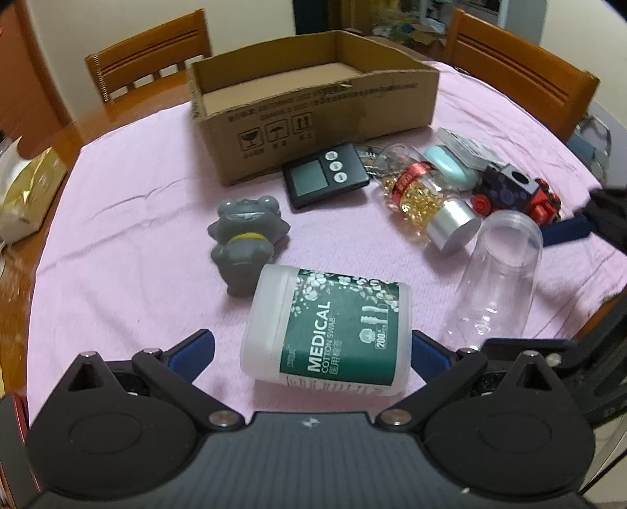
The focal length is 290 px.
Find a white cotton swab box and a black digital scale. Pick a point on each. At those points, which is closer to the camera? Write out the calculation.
White cotton swab box: pixel (326, 328), depth ≈ 13.0 cm
Black digital scale: pixel (326, 176), depth ≈ 23.8 cm
Comparison: 13.0 < 23.8
Closer to the camera: white cotton swab box
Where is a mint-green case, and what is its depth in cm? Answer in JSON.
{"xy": [450, 166], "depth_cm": 23.2}
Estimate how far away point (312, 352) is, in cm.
12.5
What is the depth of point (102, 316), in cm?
19.2
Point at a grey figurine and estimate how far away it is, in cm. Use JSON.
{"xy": [245, 243], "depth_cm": 17.9}
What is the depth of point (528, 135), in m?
0.298
